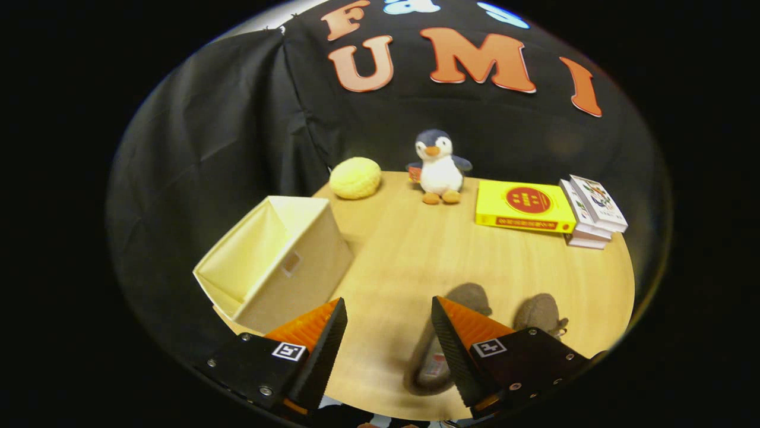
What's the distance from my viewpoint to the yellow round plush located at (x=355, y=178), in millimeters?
558 mm

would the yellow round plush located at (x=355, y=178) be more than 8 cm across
Yep

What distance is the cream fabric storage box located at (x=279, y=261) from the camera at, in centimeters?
22.1 cm

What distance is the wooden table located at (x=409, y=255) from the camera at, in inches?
16.1 in

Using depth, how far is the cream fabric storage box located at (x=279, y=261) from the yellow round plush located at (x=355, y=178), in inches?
15.7 in

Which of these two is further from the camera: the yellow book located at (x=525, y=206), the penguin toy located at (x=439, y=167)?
The penguin toy

